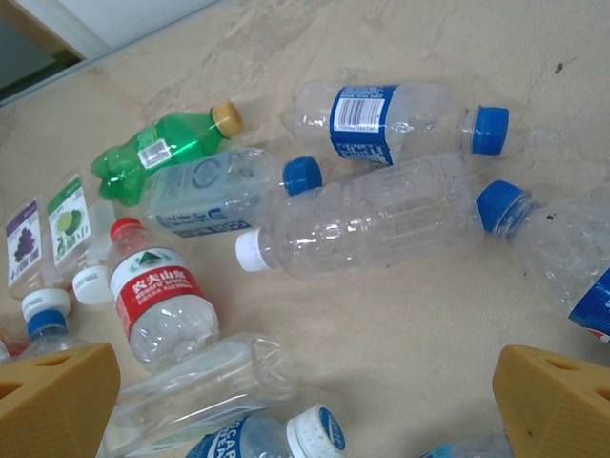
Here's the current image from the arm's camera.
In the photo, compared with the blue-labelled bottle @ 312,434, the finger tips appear higher.
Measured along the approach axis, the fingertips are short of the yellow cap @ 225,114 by 28.1 centimetres.
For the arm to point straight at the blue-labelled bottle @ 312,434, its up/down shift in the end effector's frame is 11.8 centimetres down.
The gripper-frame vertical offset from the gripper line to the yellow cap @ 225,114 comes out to 1.0 centimetres up.
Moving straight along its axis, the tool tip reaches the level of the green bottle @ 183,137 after 27.3 centimetres.
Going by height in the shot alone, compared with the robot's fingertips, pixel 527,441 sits lower.
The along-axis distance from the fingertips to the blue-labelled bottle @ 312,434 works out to 6.1 centimetres.
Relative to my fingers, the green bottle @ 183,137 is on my left.
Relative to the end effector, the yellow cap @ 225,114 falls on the left.
